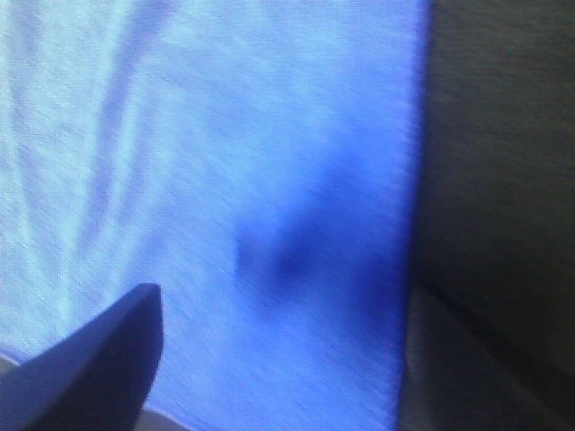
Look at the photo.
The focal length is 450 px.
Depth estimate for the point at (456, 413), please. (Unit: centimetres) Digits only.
9.7
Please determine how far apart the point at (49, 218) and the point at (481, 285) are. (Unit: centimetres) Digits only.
14.7
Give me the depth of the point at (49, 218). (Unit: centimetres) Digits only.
16.7
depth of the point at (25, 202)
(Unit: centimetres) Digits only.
16.9
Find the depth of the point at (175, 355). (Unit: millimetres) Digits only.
160
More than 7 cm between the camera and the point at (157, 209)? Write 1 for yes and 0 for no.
1
